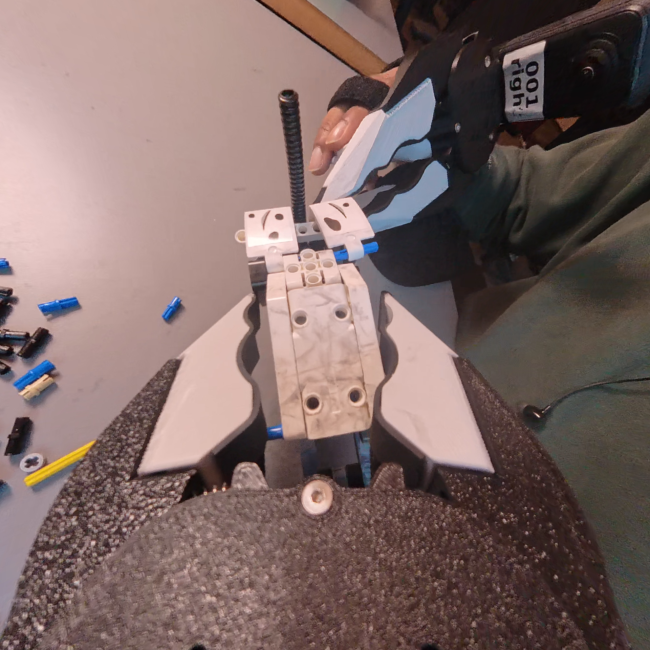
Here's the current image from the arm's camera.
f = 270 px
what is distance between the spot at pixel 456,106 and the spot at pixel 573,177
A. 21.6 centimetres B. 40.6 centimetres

A

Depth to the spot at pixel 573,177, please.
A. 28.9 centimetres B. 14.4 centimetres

A

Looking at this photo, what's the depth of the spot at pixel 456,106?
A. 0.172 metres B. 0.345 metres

A

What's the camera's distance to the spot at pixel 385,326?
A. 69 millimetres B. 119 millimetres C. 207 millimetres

B

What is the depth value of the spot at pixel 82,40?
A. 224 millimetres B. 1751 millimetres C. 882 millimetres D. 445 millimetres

A

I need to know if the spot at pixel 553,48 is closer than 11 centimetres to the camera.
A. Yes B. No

B

